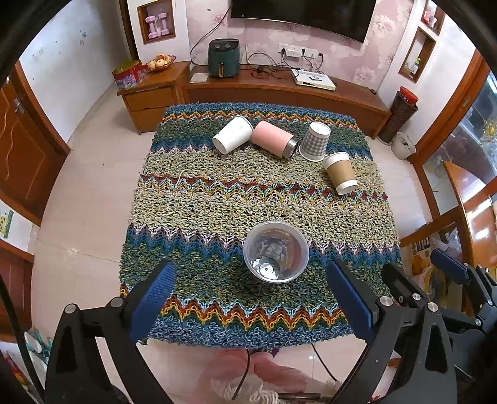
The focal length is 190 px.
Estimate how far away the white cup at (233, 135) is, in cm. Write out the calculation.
Real size ≈ 6.0 cm
Opposite edges: (224, 126), (242, 145)
Size in the image = √((242 - 224)² + (145 - 126)²) = 26 px
Depth = focal length · real size / size in the image = 190 · 6.0 / 26 = 43.8 cm
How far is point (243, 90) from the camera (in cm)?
116.8
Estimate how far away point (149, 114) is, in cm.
119.3
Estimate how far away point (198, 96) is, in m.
1.197
